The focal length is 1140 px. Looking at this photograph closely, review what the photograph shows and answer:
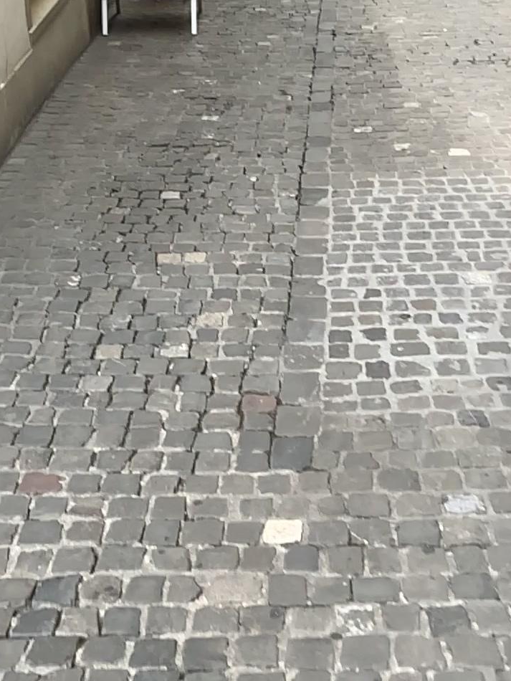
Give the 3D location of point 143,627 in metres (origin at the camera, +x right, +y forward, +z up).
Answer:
(-0.24, 2.48, -0.60)

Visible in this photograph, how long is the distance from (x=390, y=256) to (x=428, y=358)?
788 mm

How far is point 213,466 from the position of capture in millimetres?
3058

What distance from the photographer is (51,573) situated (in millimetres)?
2645

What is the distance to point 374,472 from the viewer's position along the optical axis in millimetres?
3019

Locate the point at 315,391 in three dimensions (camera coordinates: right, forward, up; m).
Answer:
(0.18, 3.41, -0.15)

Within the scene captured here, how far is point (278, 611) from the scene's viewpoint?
2.52 meters

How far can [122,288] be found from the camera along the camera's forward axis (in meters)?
4.05

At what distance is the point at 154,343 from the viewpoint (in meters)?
3.69

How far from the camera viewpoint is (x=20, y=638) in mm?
2452

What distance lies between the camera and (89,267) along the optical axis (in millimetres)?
4212

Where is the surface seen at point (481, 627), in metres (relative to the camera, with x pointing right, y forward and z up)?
(0.48, 2.45, -0.60)

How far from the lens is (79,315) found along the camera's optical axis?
386 cm
